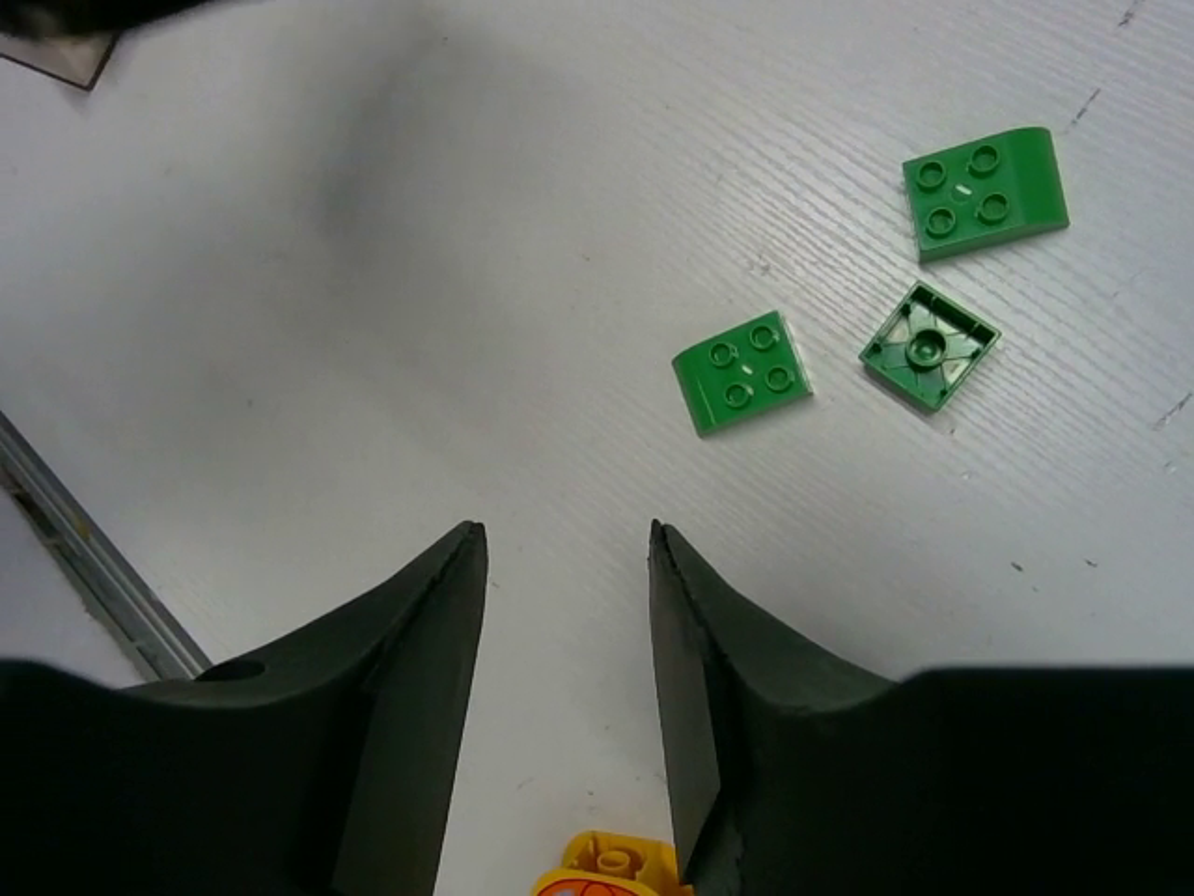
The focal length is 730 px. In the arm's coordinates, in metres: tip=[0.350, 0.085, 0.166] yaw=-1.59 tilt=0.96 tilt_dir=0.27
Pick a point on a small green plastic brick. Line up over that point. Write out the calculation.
Small green plastic brick: at (980, 195)
Going straight down, the gripper lands at: (725, 506)
Offset right in the image ~ 0.090 m
Offset up in the image ~ 0.105 m
Image right, in the arm's axes = (cos(yaw), sin(yaw)) = (cos(-1.59), sin(-1.59)) = (-0.019, -1.000)
Image up, in the arm's axes = (-sin(yaw), cos(yaw)) = (1.000, -0.019)
Move = offset right * image right + offset up * image up = 0.090 * (-0.019, -1.000) + 0.105 * (1.000, -0.019) = (0.103, -0.092) m
Goal = tip + move = (0.350, 0.085) + (0.103, -0.092) = (0.453, -0.007) m
Length of the move = sqrt(0.103**2 + (-0.092)**2) = 0.138 m
Lined up before the move (within 0.02 m)? 0.138 >= 0.02, so no
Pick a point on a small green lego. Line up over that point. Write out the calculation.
Small green lego: at (930, 344)
Going straight down, the gripper lands at: (725, 506)
Offset right in the image ~ 0.075 m
Offset up in the image ~ 0.058 m
Image right, in the arm's axes = (cos(yaw), sin(yaw)) = (cos(-1.59), sin(-1.59)) = (-0.019, -1.000)
Image up, in the arm's axes = (-sin(yaw), cos(yaw)) = (1.000, -0.019)
Move = offset right * image right + offset up * image up = 0.075 * (-0.019, -1.000) + 0.058 * (1.000, -0.019) = (0.057, -0.076) m
Goal = tip + move = (0.350, 0.085) + (0.057, -0.076) = (0.407, 0.009) m
Length of the move = sqrt(0.057**2 + (-0.076)**2) = 0.095 m
Lined up before the move (within 0.02 m)? 0.095 >= 0.02, so no
